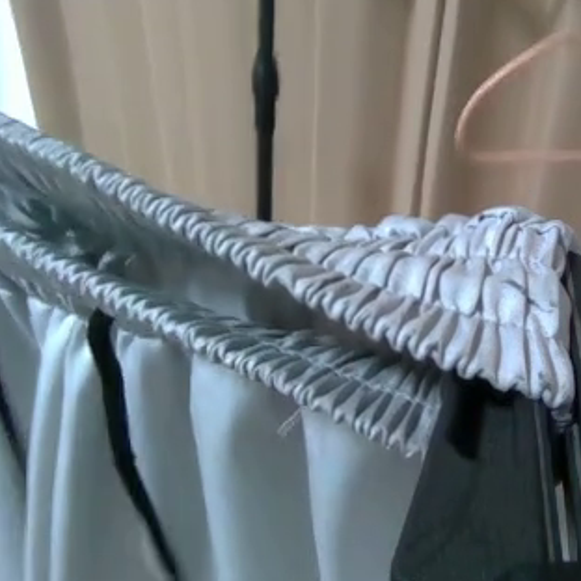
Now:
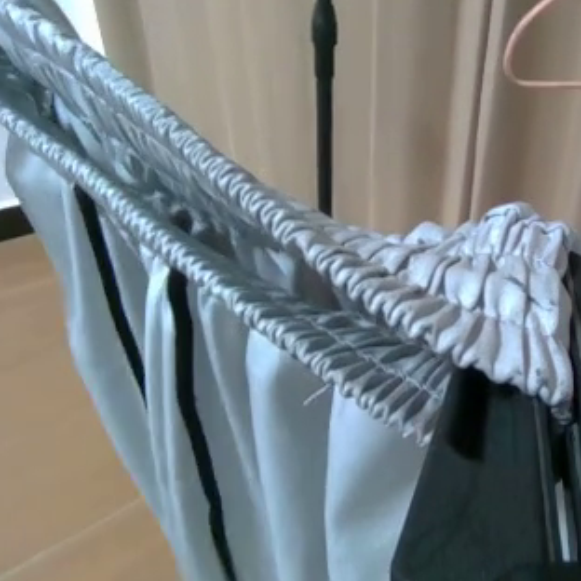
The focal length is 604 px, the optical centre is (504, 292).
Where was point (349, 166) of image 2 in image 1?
[290, 221]
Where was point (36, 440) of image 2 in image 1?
out of view
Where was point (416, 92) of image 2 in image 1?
[361, 147]
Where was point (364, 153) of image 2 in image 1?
[306, 208]
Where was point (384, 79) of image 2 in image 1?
[328, 133]
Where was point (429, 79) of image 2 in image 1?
[375, 134]
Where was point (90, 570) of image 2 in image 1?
out of view
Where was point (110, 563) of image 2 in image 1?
out of view
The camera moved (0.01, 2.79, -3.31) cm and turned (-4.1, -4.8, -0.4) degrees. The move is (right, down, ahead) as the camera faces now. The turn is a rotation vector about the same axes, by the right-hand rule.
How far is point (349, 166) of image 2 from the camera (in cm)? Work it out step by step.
Same point in image 1: (290, 221)
Lens distortion: small
Corrected for the turn = (290, 221) rotated by (4.1, 4.8, 0.4) degrees = (344, 178)
Parallax in y = 178 - 166 = 12 px
Pixels from centre = 178 - 292 = -114 px
Depth = (focal length * move down - pixels from centre * move ahead) / parallax = (604 * 2.79 - (-114) * (-3.31)) / 12 = (1685.16 - 377.34) / 12 = 1307.82 / 12 = 109.0 cm
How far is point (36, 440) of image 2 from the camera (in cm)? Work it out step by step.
Same point in image 1: out of view, so can't triangulate
Estimated depth ~ 117.3 cm
